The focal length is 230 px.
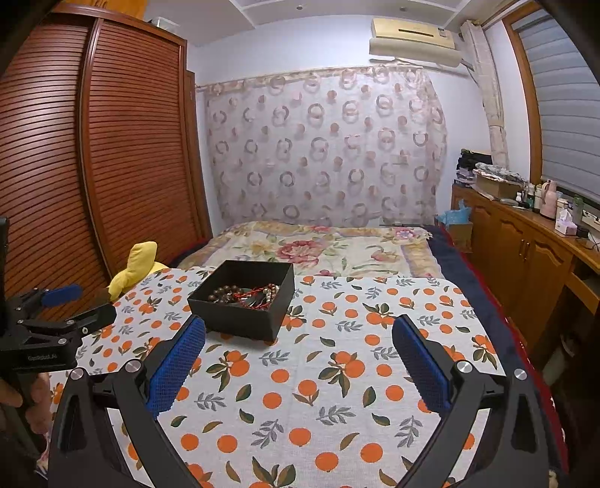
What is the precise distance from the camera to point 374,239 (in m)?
1.304

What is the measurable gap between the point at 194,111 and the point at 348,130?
1.498m

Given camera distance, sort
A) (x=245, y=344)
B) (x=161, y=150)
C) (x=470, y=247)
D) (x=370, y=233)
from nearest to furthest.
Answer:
(x=245, y=344), (x=161, y=150), (x=370, y=233), (x=470, y=247)

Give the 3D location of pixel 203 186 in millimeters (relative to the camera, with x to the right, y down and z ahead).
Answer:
(-957, -677, 2133)

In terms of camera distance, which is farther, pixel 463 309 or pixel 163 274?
pixel 163 274

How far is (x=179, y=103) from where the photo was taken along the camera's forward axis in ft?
3.385

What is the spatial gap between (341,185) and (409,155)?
2.341ft

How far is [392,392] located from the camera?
0.206m

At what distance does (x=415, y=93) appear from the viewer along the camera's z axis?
153.4 centimetres

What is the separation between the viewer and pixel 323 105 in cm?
178.0

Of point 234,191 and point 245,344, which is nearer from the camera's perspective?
point 245,344

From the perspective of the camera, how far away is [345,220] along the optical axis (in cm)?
219.8

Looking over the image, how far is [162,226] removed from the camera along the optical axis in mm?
1066

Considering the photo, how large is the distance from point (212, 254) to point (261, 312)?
37.61 inches

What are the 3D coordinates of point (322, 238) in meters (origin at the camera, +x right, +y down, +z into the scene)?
(0.142, -0.085, 1.360)

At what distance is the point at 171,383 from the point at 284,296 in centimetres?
27.2

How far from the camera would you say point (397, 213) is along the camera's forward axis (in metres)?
2.052

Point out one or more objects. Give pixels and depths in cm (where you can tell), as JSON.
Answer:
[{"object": "wooden cabinet", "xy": [525, 255]}, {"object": "jewelry", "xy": [246, 295], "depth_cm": 37.4}]
